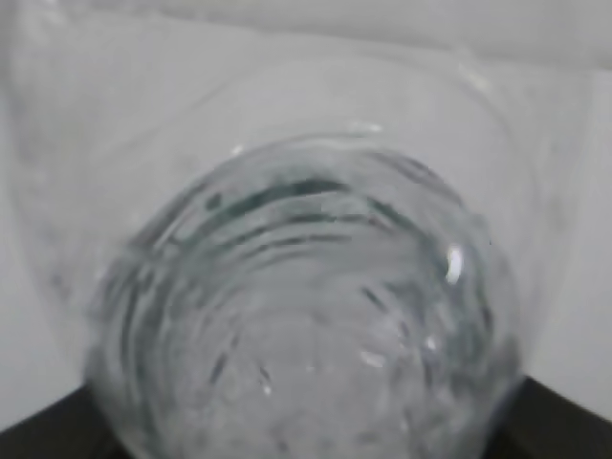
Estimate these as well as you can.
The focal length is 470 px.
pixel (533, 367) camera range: 20 cm
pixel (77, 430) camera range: 7 cm
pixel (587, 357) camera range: 21 cm
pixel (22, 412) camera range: 20 cm
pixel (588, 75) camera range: 36 cm
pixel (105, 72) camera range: 32 cm
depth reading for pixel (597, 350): 21 cm
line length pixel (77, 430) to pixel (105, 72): 30 cm
